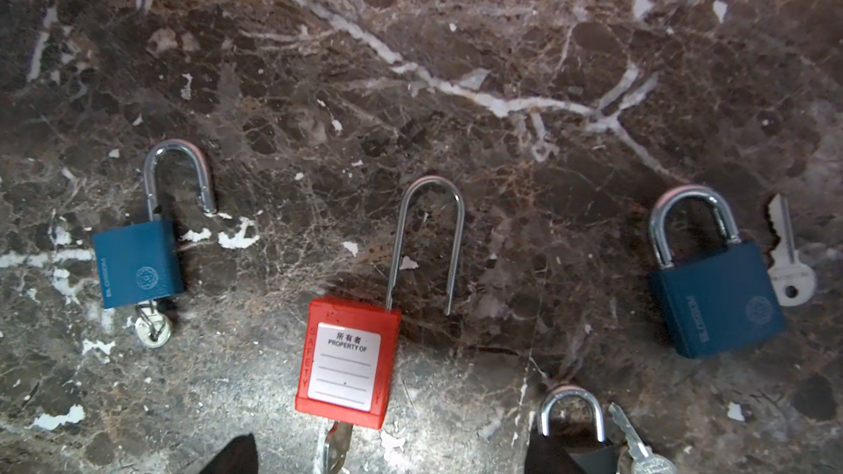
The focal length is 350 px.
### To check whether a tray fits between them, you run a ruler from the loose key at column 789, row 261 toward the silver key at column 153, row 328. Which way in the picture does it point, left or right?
left

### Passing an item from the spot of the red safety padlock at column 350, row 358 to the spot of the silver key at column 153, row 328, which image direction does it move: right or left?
left

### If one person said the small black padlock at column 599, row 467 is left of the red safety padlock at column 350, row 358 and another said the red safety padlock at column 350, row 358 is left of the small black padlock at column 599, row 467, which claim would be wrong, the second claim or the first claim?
the first claim

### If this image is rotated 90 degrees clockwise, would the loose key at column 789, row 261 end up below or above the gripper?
below

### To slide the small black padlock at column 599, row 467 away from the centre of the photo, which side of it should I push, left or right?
left

